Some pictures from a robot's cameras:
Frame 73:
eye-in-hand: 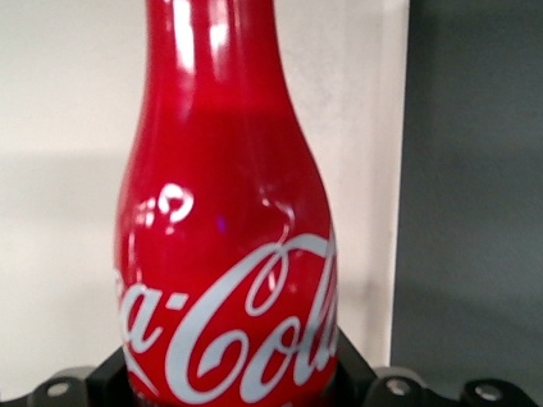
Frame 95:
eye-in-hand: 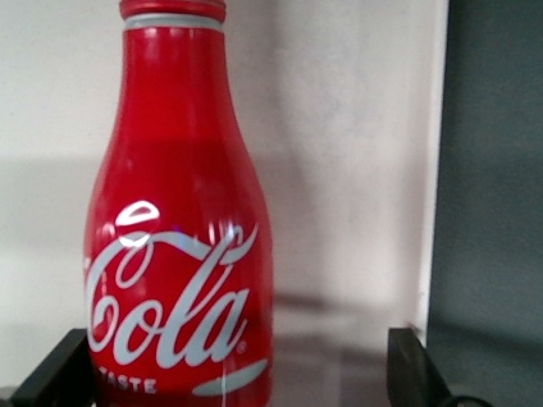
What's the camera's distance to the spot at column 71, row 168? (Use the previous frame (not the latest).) About 230 millimetres.
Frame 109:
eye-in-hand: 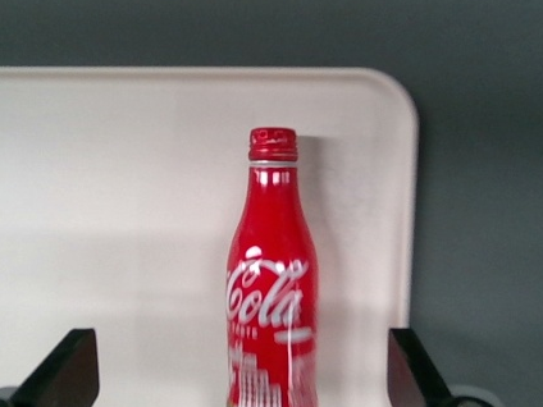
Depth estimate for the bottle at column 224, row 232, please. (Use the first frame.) I'd estimate 95 millimetres.
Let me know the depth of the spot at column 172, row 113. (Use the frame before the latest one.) The spot at column 172, row 113 sits about 119 millimetres away.
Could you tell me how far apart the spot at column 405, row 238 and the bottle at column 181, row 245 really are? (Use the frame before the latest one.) ~77 millimetres
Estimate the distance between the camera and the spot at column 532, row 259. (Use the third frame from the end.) Roughly 201 millimetres.
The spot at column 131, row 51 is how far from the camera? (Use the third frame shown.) Approximately 340 millimetres.
